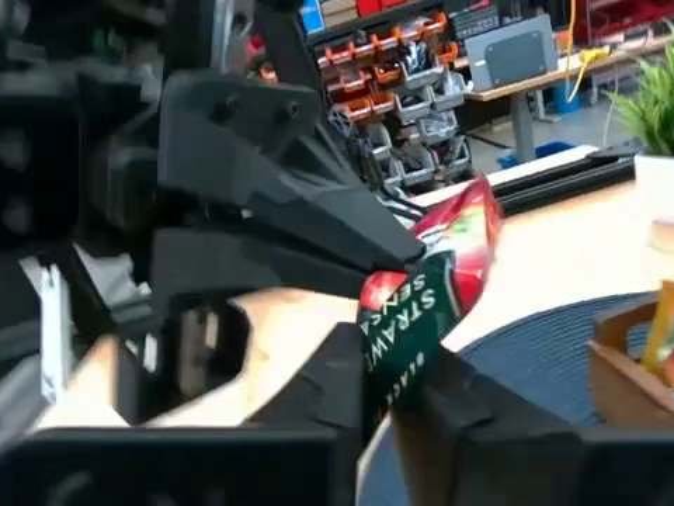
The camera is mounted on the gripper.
How far away does the spot at pixel (164, 204) sit from the point where this was shot? Give it in meters. Just the number.
0.144
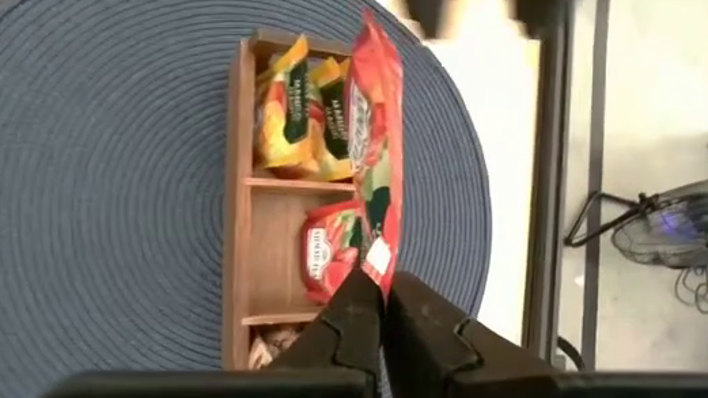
How far away does the spot at pixel (682, 152) sit from the point where this was shot? Give it in meters. Just the number.
1.839
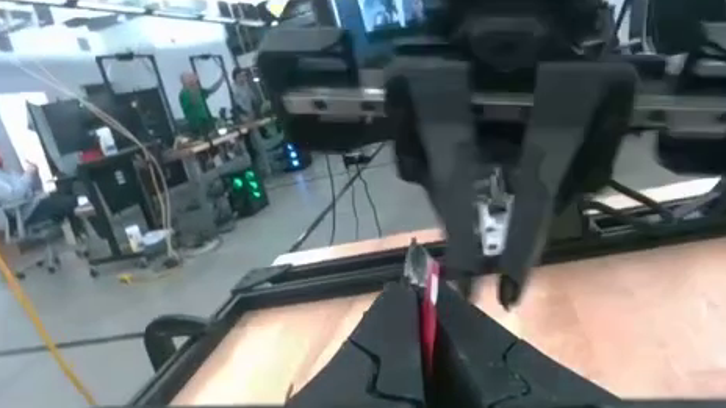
How far away does the spot at pixel (645, 236) sit from the point where this was shot? Give it in meters. Just the number.
0.479
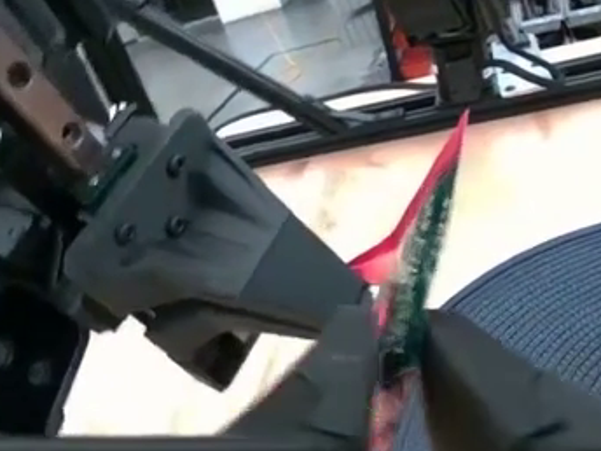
How far away does the spot at pixel (470, 333) sit from the point where this was shot? Give it in meters. Just the number.
0.087
